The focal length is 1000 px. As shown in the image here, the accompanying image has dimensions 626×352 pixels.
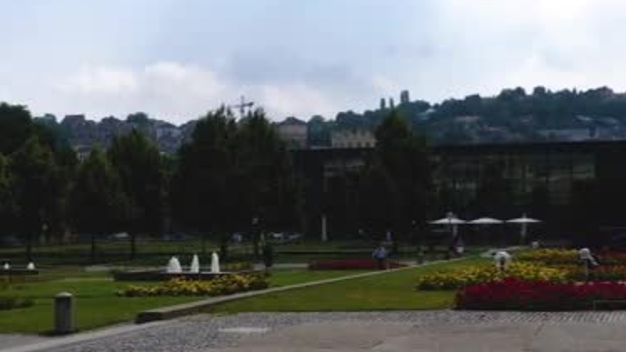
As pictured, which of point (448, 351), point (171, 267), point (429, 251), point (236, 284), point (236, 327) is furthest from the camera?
point (429, 251)

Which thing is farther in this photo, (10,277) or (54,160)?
(54,160)

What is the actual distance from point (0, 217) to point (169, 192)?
1106 cm

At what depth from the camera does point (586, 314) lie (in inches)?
844

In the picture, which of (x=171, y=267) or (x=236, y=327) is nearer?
(x=236, y=327)

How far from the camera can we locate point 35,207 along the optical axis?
72.2 metres

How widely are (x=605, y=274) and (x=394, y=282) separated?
7.07 metres

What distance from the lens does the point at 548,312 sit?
72.7ft

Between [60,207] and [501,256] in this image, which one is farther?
[60,207]

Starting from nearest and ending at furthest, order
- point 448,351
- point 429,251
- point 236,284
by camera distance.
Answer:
point 448,351, point 236,284, point 429,251

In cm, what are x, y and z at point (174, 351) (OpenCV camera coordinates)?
(-225, 284, 1624)

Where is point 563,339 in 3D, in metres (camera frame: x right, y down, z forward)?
(4.20, 2.75, 16.77)

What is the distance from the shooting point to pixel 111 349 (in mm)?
16807

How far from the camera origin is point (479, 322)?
66.1 feet

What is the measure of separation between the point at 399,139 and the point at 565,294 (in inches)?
2057

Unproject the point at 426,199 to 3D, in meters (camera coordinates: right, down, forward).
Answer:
(8.34, 1.72, 73.68)

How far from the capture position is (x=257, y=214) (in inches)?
2595

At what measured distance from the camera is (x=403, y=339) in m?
17.2

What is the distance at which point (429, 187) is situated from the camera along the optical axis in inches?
2934

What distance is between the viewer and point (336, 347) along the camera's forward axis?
16.2 meters

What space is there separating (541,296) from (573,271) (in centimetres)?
1334

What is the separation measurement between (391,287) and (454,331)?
12.9 m

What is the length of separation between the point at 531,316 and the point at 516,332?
352 centimetres
